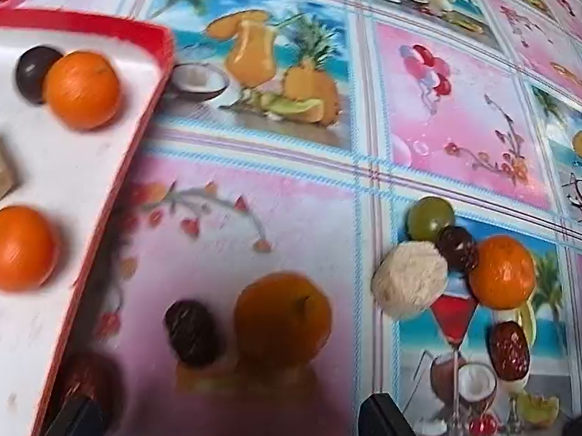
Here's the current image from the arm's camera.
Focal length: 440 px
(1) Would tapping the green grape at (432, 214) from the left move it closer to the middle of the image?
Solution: no
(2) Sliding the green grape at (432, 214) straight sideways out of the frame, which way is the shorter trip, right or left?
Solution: right
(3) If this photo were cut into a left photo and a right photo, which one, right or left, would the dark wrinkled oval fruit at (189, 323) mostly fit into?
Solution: left
